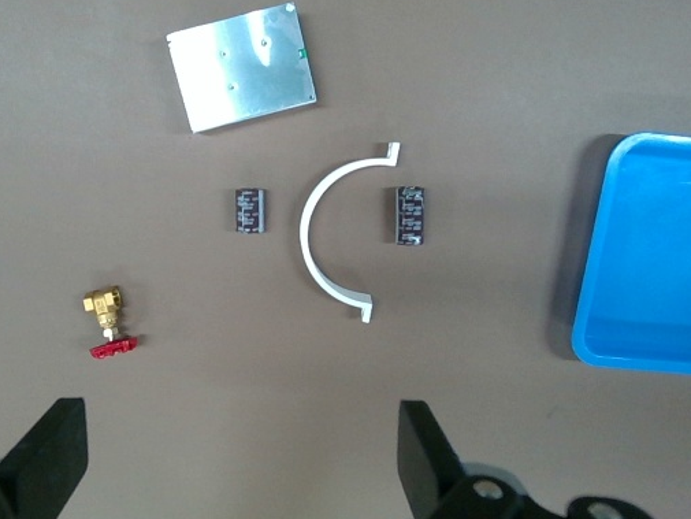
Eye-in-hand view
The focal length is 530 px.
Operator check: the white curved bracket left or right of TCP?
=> right
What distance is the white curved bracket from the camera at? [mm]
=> 588
